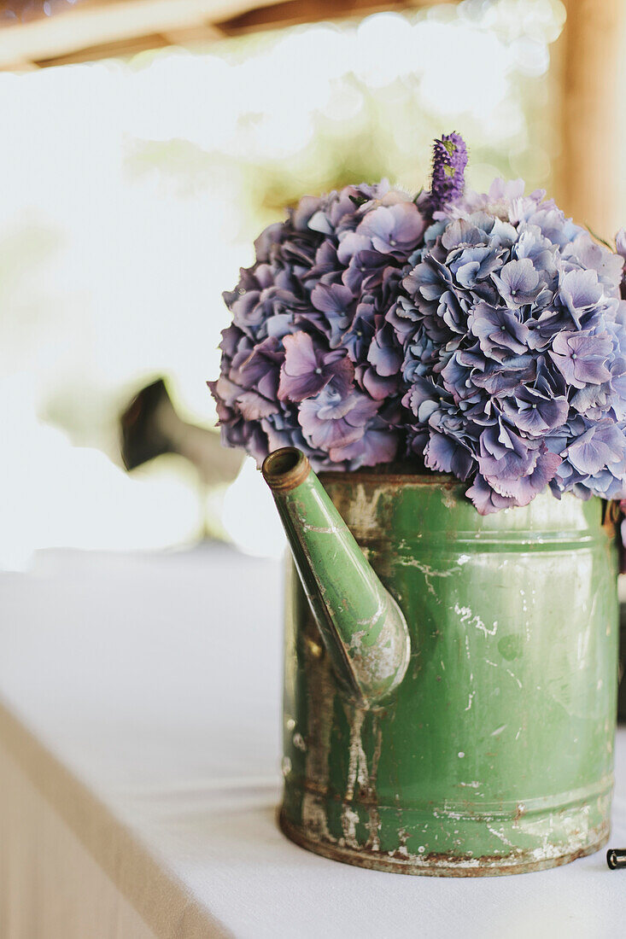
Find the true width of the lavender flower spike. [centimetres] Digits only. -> 1.8
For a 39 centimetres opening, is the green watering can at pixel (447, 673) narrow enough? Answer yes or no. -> Yes.
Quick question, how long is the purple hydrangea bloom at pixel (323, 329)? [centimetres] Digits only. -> 15.5
